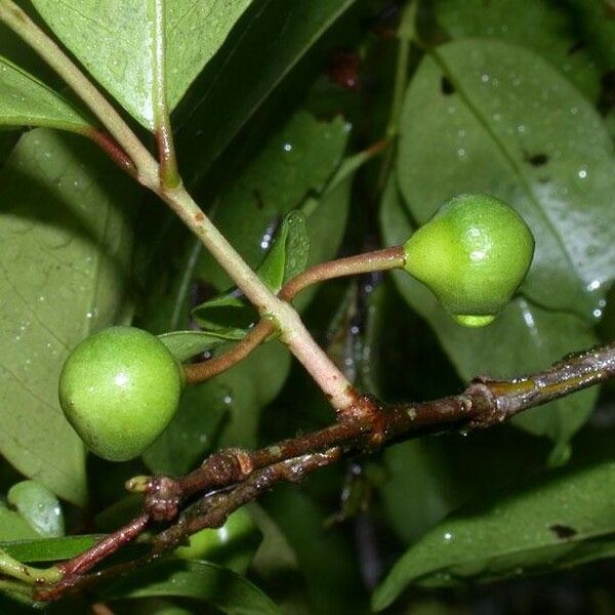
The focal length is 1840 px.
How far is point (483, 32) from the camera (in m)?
0.299
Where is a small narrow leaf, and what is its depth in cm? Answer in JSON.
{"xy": [196, 587], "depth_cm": 22.1}
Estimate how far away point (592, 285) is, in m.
0.273
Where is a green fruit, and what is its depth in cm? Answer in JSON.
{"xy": [120, 391], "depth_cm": 18.7}
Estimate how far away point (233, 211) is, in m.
0.273
